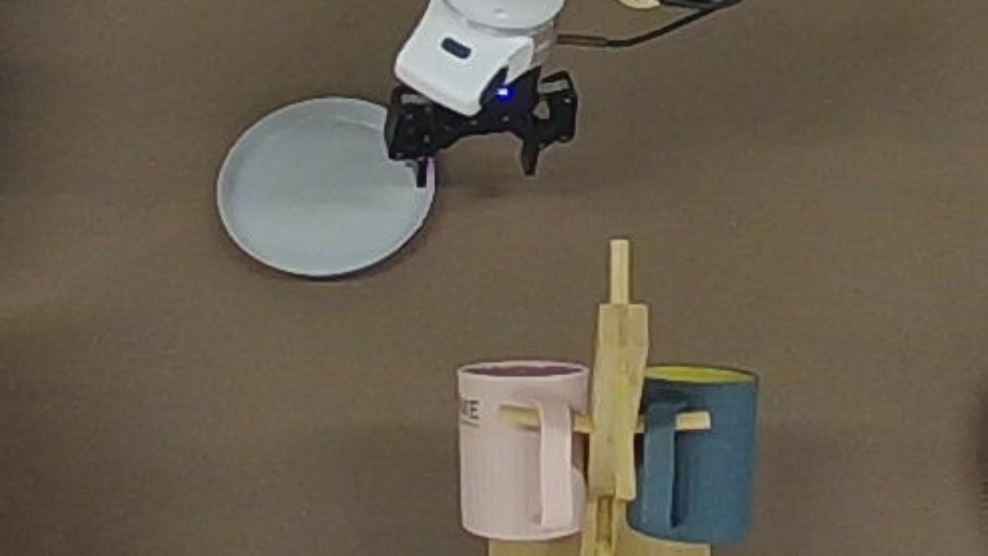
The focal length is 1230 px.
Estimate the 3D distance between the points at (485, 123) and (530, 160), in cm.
7.0
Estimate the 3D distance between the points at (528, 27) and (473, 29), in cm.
3.7
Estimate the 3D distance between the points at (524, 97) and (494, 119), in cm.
5.6
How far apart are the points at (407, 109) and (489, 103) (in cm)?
6.8
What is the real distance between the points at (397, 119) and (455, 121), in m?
0.04
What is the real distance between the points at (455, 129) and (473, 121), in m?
0.02
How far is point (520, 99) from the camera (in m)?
0.92
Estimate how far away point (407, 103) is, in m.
0.94
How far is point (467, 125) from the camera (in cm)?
95.2
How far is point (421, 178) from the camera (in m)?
1.01
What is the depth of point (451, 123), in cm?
95.8
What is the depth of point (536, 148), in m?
1.01
